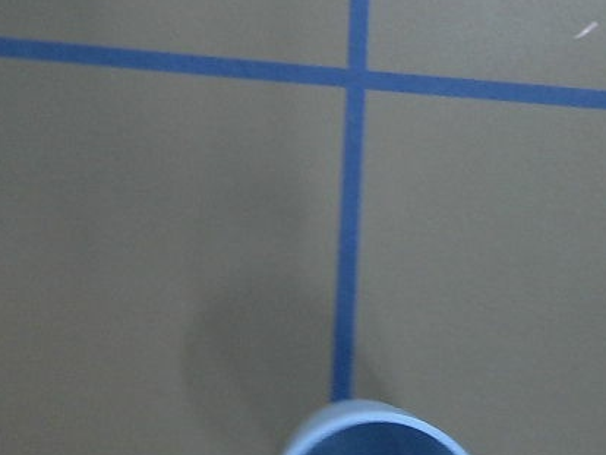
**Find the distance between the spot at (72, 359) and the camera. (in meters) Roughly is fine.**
~0.33 meters.

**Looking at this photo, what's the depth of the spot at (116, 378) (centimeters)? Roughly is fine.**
~33 centimeters.

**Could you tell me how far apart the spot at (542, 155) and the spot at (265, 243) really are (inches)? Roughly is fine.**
~6 inches.

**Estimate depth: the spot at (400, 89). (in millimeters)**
~341 millimeters.

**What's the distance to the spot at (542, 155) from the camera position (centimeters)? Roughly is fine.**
~34 centimeters.

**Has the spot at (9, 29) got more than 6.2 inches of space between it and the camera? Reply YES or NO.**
YES.

